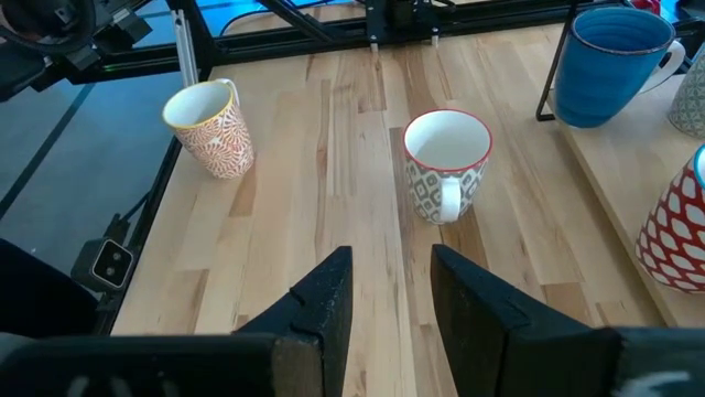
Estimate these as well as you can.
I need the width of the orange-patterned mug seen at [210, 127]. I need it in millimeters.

77 millimeters

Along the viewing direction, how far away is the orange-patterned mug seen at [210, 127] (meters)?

0.411 meters

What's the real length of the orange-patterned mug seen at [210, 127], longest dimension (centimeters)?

12.1 centimeters

